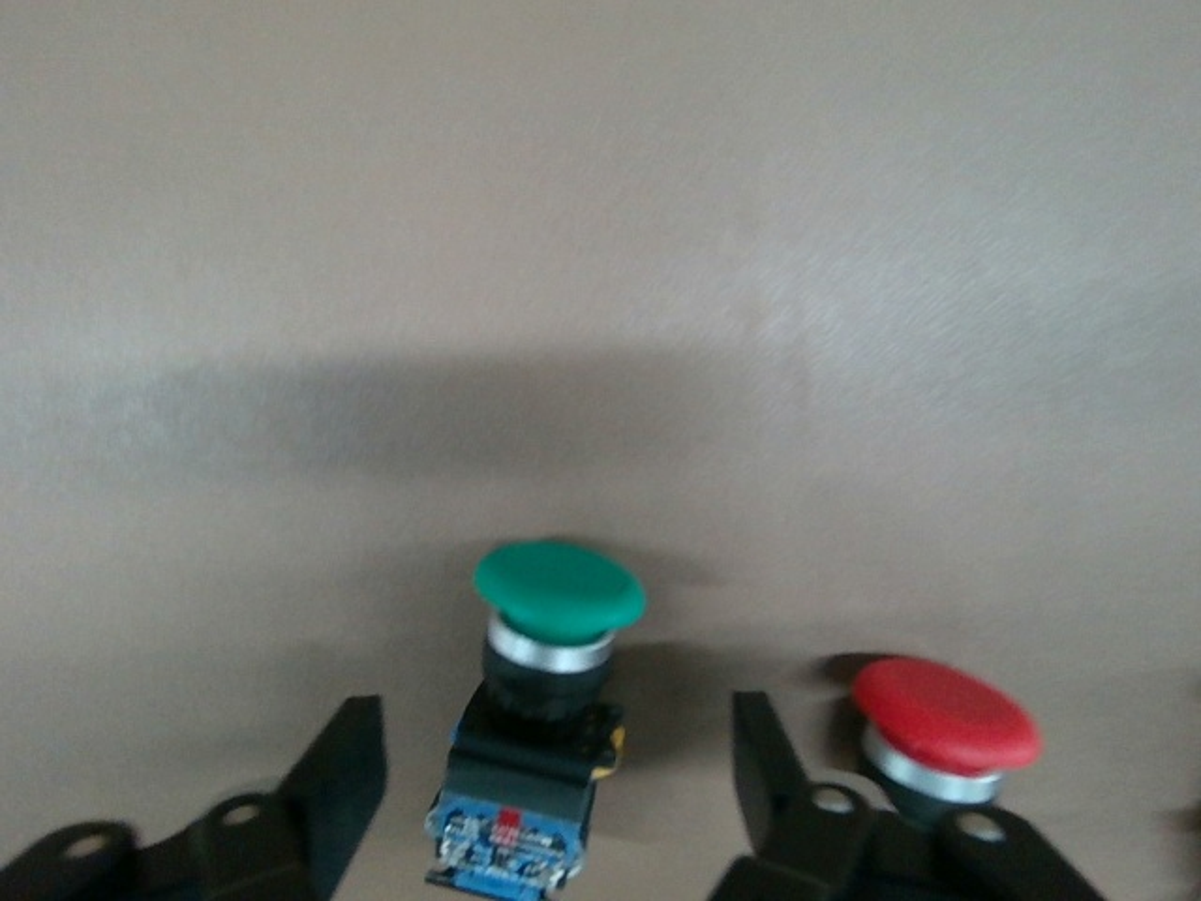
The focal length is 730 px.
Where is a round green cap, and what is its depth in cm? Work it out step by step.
Location: (556, 592)
Endpoints: (481, 593), (644, 593)
Size in the image = 644 - 481 = 163 px
Physical size ≈ 3.6 cm
Depth = focal length · physical size / size in the image = 730 · 3.6 / 163 = 16.1 cm
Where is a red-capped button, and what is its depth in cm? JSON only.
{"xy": [944, 717], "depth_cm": 15.6}
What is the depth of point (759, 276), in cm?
16.9
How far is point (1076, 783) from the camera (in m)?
0.177
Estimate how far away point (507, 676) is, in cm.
15.8
